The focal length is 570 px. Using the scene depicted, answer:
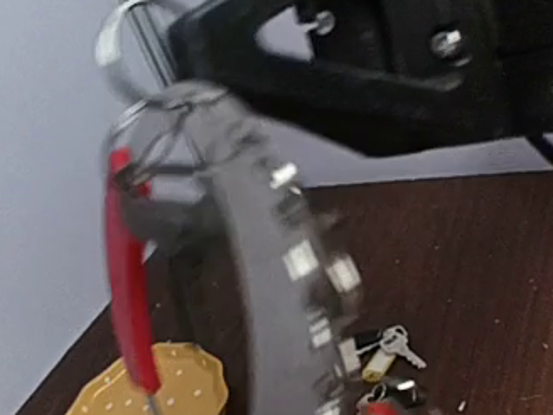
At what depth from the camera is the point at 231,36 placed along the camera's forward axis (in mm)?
106

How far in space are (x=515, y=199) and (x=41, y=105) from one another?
24.45 inches

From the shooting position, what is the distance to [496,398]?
0.424 m

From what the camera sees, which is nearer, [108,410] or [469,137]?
[469,137]

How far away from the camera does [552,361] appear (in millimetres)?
432

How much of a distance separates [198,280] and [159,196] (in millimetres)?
653

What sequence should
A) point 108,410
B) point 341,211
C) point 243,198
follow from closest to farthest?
point 243,198 → point 108,410 → point 341,211

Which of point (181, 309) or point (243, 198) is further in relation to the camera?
point (181, 309)

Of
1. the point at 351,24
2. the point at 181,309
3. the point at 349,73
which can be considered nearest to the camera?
the point at 349,73

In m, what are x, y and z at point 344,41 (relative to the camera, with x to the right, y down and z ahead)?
(0.018, -0.045, 0.147)

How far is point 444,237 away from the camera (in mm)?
635

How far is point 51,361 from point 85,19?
0.495m

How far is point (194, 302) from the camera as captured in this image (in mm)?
706

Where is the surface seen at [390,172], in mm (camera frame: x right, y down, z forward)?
(166, -51, 815)

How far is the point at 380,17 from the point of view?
0.140m

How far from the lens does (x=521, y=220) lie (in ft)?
1.983

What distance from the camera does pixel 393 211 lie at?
0.718 metres

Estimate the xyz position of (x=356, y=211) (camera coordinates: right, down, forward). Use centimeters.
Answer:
(10.7, 0.5, 75.0)

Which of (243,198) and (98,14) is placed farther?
(98,14)

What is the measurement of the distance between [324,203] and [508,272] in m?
0.313

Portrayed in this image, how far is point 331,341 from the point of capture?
0.089 m

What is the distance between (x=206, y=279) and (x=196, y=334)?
0.366 ft

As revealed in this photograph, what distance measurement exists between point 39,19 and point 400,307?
1.977ft
